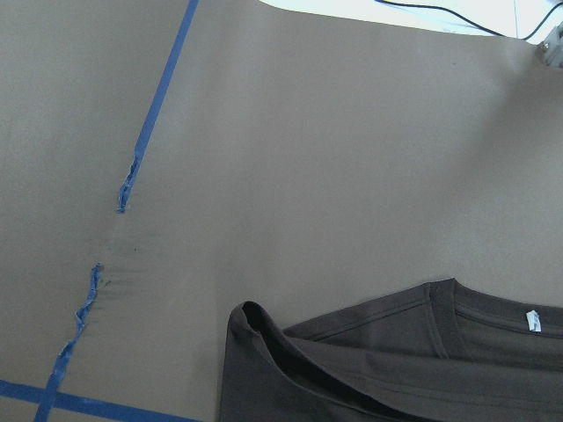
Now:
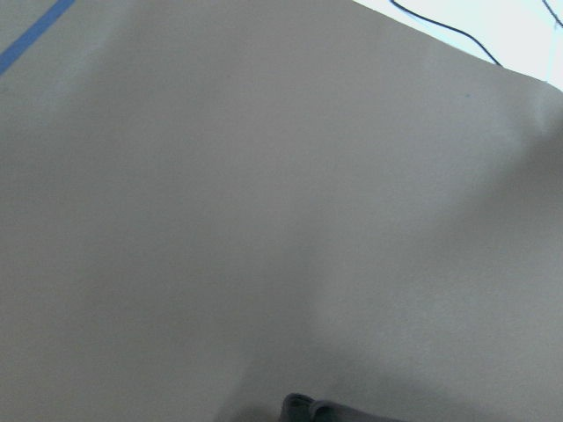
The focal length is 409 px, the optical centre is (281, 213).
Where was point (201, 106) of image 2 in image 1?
[277, 125]
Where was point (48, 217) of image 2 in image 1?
[213, 220]
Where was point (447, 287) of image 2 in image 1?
[474, 197]
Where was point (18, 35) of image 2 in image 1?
[147, 113]
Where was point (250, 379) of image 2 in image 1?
[365, 282]
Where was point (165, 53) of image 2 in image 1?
[241, 96]
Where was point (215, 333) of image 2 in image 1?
[336, 261]
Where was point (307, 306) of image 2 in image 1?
[386, 232]
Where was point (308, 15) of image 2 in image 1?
[325, 40]
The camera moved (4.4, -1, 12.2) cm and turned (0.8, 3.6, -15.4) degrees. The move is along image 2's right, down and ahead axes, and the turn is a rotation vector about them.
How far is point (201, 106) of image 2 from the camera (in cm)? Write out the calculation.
Same point in image 1: (277, 125)
Lens distortion: small
Corrected for the turn = (277, 125) rotated by (-0.8, -3.6, 15.4) degrees = (274, 129)
Shift in x = 274 − 201 = 73 px
Pixels from centre = 274 − 281 = -7 px
Depth = (focal length × move right − pixels from centre × move ahead) / shift = (409 × 4.4 − (-7) × 12.2) / 73 = (1799.6 − (-85.4)) / 73 = 1885 / 73 = 25.8 cm
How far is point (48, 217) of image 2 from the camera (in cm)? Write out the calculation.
Same point in image 1: (213, 220)
Lens distortion: small
Corrected for the turn = (213, 220) rotated by (-0.8, -3.6, 15.4) degrees = (186, 204)
Shift in x = 186 − 48 = 138 px
Pixels from centre = 186 − 281 = -95 px
Depth = (focal length × move right − pixels from centre × move ahead) / shift = (409 × 4.4 − (-95) × 12.2) / 138 = (1799.6 − (-1159)) / 138 = 2958.6 / 138 = 21.4 cm
